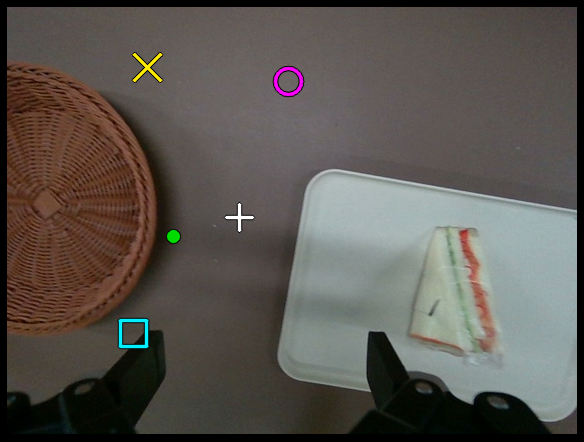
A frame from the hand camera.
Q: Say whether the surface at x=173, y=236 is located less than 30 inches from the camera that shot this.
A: yes
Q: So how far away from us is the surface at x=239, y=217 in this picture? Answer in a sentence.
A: From the viewpoint of this photo, the surface at x=239, y=217 is 16.4 inches away.
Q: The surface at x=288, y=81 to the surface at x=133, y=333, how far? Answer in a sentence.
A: A straight line from the surface at x=288, y=81 to the surface at x=133, y=333 would be 14.5 inches long.
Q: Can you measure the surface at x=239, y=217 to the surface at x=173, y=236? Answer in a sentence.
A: A straight line from the surface at x=239, y=217 to the surface at x=173, y=236 would be 3.4 inches long.
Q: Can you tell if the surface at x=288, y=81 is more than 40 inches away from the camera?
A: no
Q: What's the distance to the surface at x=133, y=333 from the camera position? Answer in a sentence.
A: By my estimate, the surface at x=133, y=333 is 17.3 inches from the camera.
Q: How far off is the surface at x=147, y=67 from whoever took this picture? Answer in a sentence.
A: Along the camera's viewing axis, the surface at x=147, y=67 is 15.6 inches out.
